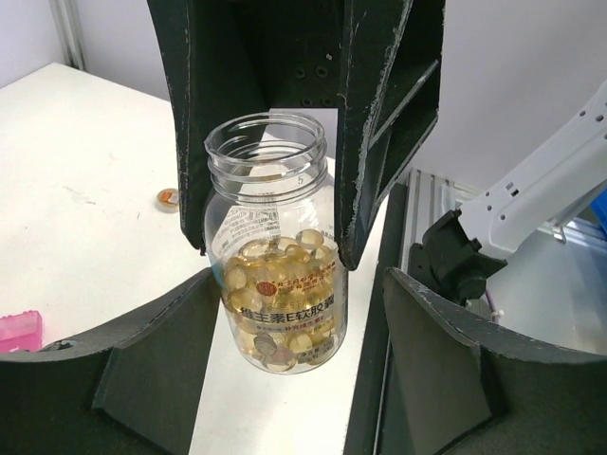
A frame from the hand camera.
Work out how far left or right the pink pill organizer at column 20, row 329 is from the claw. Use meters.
0.28m to the left or so.
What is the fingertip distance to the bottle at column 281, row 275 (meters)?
0.03m away.
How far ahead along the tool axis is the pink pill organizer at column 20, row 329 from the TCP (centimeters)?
8cm in the pointing direction.
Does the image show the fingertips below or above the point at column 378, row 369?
In the image, the fingertips are above the point at column 378, row 369.
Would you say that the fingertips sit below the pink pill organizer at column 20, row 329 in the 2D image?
No.
